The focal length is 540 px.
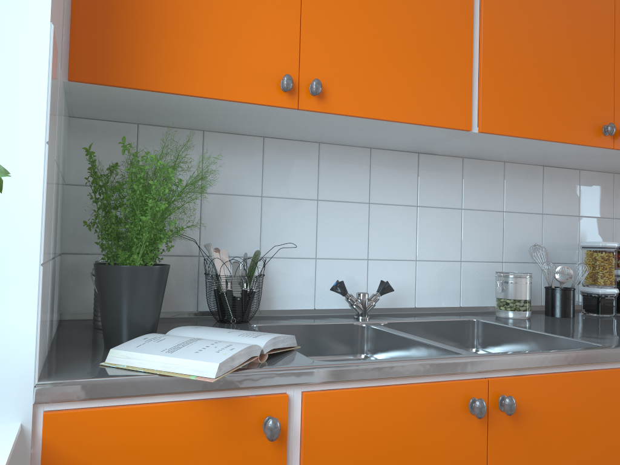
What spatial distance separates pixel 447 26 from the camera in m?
1.47

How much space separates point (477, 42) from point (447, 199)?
0.56 m

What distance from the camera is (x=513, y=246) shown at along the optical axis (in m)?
1.99

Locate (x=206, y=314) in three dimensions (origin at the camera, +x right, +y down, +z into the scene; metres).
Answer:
(-0.26, 0.26, 1.57)

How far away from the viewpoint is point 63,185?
1.35 meters

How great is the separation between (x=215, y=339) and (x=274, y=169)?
0.75m

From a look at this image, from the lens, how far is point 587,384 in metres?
1.21

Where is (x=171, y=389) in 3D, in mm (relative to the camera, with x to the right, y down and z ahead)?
(-201, 266, 879)

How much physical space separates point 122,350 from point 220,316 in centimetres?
52

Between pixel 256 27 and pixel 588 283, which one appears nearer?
pixel 256 27

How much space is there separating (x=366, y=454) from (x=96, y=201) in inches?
28.6

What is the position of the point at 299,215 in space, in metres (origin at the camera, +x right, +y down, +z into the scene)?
(0.02, -0.04, 1.69)

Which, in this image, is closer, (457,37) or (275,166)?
(457,37)

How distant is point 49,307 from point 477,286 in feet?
4.74

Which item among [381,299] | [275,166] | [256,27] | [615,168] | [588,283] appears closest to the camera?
[256,27]

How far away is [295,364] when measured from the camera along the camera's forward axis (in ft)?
3.20

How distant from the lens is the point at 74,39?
113 centimetres

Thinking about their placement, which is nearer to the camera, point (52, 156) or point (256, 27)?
point (52, 156)

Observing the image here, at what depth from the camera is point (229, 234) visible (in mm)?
1607

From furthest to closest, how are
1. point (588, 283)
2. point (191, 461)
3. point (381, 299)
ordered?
point (588, 283), point (381, 299), point (191, 461)

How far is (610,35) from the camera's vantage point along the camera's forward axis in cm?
169

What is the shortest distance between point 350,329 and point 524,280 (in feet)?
2.03

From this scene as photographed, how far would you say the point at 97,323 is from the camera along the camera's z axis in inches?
51.2
